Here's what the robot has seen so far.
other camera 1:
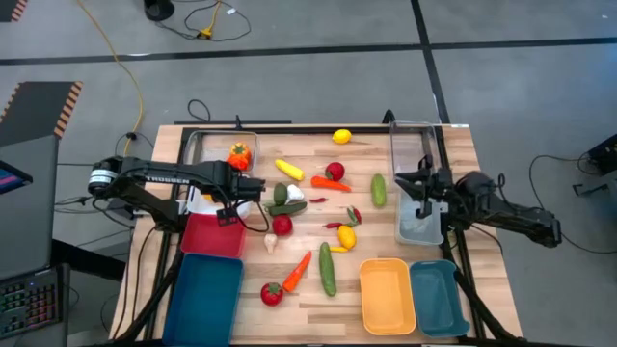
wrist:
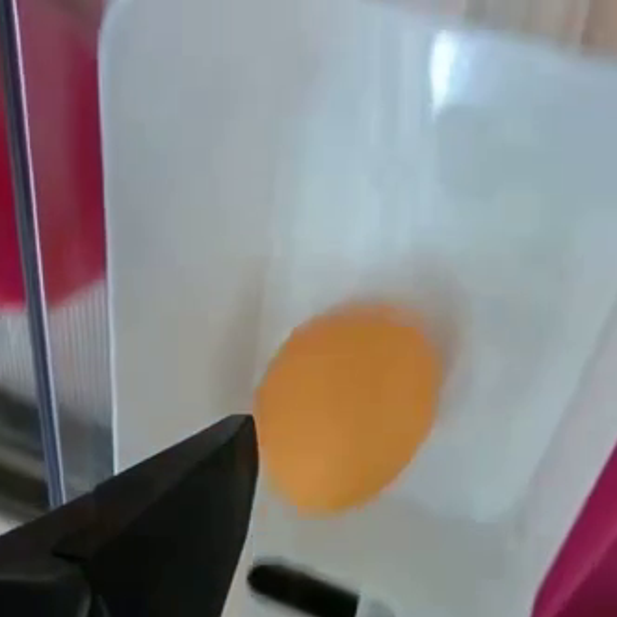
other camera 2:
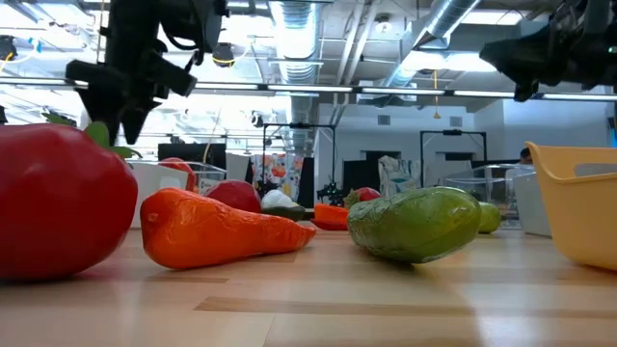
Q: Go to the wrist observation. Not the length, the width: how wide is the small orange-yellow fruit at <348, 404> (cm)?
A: 7.7 centimeters
